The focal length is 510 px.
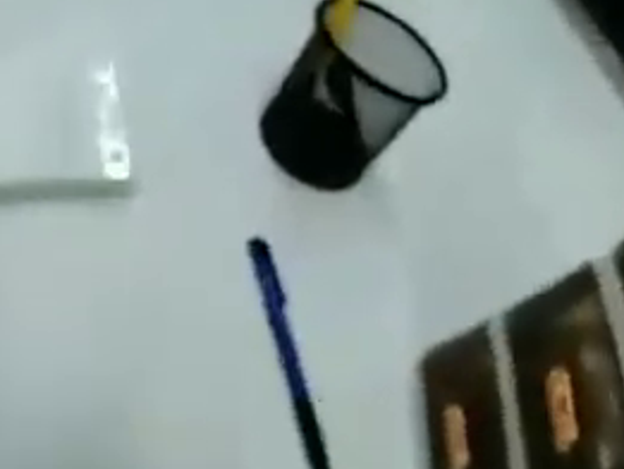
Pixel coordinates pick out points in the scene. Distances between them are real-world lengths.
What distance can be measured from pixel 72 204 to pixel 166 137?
0.250 feet

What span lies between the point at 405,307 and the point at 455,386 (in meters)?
0.07

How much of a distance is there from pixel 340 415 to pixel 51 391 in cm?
14.9

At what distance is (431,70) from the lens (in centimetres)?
29.9

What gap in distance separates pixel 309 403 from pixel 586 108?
28.01 inches

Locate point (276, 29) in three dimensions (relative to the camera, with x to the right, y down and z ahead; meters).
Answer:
(-0.024, -0.174, 0.408)

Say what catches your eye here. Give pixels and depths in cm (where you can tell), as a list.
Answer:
- black mesh pen cup (352,92)
- blue pen (290,364): 25.8 cm

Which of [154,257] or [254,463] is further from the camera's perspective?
[154,257]

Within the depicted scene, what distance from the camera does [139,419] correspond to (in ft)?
0.69

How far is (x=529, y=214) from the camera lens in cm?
45.3

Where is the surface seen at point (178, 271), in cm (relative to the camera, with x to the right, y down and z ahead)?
(-6.9, 1.9, 25.5)

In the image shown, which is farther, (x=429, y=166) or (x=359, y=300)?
(x=429, y=166)

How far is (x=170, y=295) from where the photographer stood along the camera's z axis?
0.25m

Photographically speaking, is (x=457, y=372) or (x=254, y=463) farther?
(x=457, y=372)

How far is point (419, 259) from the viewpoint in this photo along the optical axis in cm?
34.6

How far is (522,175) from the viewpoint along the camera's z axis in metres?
0.48

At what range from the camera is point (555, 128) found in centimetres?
59.9

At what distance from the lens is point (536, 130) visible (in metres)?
0.56
